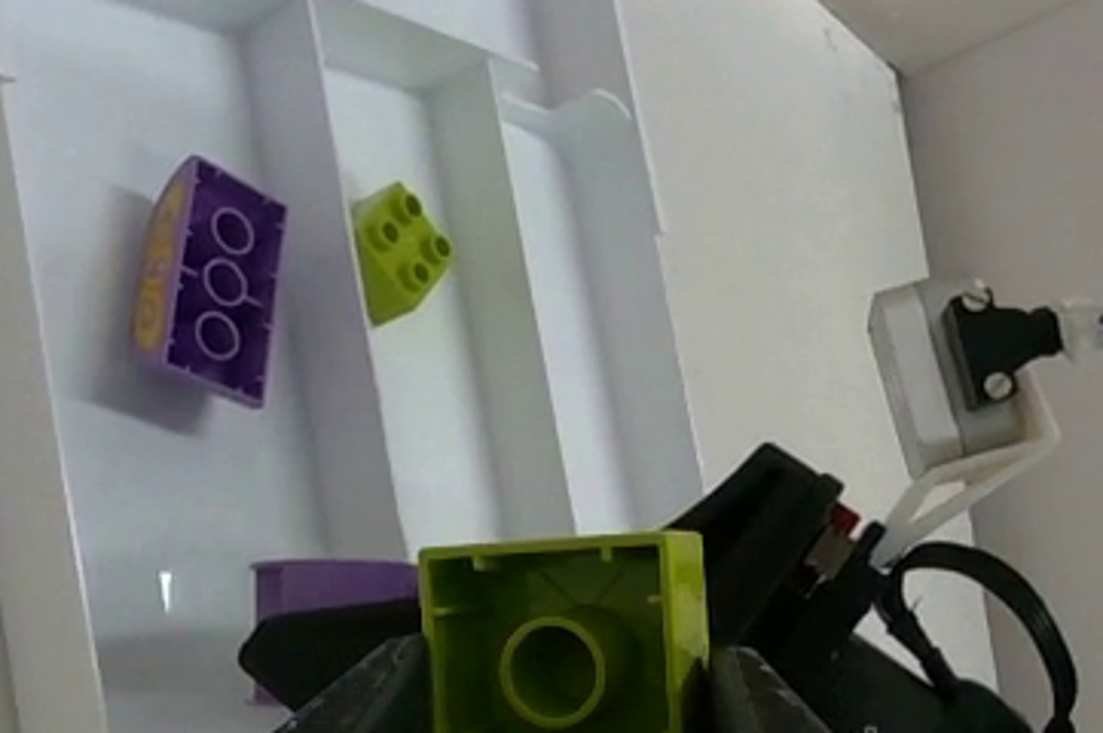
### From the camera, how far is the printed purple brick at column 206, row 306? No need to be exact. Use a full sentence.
From the viewpoint of this photo, the printed purple brick at column 206, row 306 is 317 millimeters away.

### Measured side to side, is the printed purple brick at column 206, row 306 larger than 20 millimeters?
Yes.

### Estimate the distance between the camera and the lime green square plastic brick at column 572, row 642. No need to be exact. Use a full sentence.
The estimated depth of the lime green square plastic brick at column 572, row 642 from the camera is 149 millimeters.

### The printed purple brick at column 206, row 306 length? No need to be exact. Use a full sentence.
In the real world, the longest dimension of the printed purple brick at column 206, row 306 is about 59 millimeters.

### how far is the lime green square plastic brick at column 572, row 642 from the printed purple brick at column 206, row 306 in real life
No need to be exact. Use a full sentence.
The vector from the printed purple brick at column 206, row 306 to the lime green square plastic brick at column 572, row 642 has a length of 213 millimeters.

